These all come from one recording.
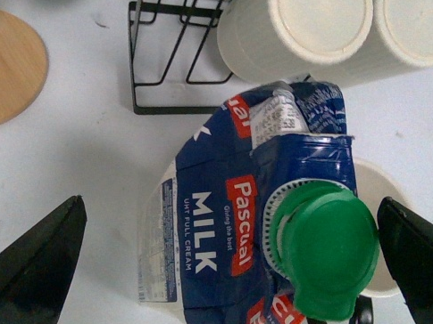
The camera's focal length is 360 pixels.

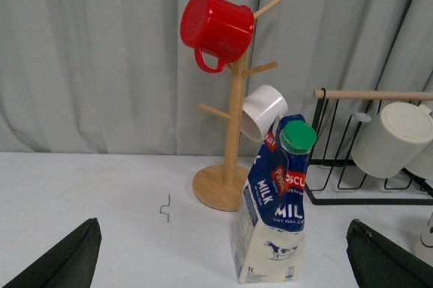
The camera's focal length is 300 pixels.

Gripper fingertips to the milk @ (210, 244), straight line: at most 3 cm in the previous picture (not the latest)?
no
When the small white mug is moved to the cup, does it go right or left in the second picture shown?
left
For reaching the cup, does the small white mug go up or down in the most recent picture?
up
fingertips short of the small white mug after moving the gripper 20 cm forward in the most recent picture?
yes
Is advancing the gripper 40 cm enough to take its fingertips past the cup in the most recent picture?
yes
